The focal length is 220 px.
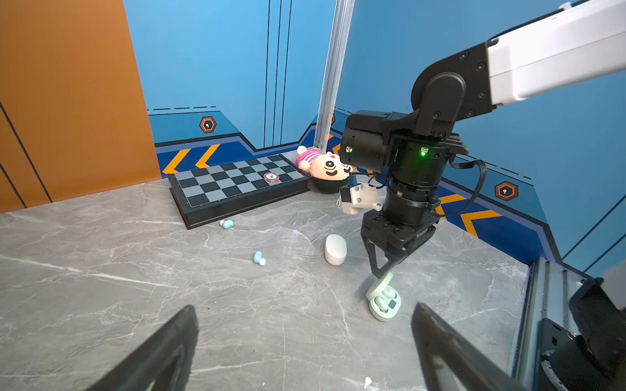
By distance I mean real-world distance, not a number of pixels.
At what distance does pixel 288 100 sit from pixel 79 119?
0.530 metres

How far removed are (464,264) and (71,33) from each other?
85.2cm

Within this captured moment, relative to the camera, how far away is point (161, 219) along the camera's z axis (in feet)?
1.463

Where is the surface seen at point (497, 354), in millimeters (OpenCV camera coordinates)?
(284, 226, 323)

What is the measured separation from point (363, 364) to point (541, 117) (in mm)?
592

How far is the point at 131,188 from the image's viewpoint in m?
0.509

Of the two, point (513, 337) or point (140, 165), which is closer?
point (513, 337)

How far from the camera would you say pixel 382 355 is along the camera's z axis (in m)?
0.298

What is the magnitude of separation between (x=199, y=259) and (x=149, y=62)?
1.344 feet

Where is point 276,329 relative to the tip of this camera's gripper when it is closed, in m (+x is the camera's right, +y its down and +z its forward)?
(-0.039, 0.130, 0.213)

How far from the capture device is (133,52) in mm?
443

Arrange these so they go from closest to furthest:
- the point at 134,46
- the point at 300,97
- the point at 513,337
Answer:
the point at 513,337, the point at 134,46, the point at 300,97

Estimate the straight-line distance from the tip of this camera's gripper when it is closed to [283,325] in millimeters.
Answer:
255

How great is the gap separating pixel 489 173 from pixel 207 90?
2.469 feet

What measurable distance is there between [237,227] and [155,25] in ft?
1.397

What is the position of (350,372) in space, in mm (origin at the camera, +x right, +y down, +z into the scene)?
(58, 215, 278)

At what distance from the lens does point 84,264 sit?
343mm

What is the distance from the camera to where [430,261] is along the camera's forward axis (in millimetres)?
457

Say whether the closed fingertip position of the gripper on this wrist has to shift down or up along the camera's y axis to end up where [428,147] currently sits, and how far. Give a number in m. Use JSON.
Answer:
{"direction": "up", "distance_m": 0.097}

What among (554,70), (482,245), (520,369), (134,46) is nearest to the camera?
(554,70)

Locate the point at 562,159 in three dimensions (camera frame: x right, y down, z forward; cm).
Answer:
(54.5, -6.2, 46.3)

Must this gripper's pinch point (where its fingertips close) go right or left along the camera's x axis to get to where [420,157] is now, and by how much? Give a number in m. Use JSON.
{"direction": "right", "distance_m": 0.134}

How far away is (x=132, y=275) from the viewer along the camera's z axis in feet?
1.115

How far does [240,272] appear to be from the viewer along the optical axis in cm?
37.1

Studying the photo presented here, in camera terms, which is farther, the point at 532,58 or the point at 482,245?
the point at 482,245

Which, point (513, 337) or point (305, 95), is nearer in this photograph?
point (513, 337)

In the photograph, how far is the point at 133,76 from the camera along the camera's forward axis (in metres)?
0.457
